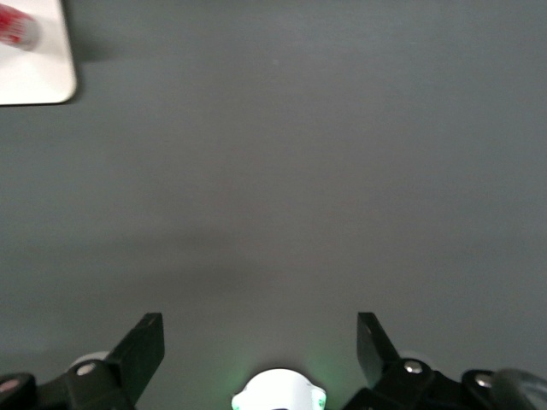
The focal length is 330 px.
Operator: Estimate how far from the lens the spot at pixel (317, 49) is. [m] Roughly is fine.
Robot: 0.50
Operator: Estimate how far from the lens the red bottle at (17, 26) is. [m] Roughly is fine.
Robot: 0.46
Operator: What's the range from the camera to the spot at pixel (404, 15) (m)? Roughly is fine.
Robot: 0.49
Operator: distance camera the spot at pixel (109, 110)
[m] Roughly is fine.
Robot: 0.50
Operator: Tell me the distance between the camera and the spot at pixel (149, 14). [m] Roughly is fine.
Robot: 0.47
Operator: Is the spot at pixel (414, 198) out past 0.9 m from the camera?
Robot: No.
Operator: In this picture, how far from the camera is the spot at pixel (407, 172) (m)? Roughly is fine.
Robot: 0.56
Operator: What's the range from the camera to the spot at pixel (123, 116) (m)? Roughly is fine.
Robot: 0.51
